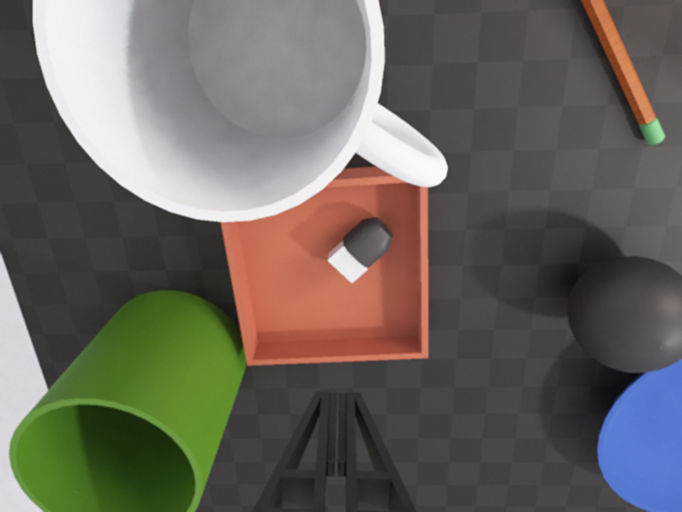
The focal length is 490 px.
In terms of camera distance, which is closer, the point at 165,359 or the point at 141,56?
the point at 141,56

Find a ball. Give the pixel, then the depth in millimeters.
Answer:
(629, 314), 218 millimeters

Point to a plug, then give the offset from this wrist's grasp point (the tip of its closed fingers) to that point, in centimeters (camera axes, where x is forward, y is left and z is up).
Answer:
(361, 247), offset (10.7, -1.1, 4.3)

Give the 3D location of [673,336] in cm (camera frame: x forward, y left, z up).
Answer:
(21.5, -14.5, -3.5)

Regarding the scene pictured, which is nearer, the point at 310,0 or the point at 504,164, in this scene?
the point at 310,0

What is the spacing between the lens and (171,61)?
0.662 feet

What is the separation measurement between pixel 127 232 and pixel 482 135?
0.19 m

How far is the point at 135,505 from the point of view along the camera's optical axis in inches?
9.55

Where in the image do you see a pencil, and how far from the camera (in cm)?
(624, 70), 21.7 cm

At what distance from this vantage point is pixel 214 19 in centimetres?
21.7

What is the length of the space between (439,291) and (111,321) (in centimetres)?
17.8

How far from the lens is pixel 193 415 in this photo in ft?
0.71

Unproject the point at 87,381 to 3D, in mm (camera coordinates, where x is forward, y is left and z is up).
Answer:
(206, 106, -52)

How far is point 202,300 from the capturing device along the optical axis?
0.28 m

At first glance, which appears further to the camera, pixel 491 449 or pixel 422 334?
pixel 491 449

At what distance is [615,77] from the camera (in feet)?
0.74

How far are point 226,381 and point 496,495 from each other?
8.20 inches

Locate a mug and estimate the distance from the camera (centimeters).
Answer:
(226, 99), 23.1 centimeters

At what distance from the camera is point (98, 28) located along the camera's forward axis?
0.14 meters

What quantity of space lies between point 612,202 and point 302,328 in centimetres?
17.7

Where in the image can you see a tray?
(314, 295)

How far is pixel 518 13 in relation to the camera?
0.708 ft
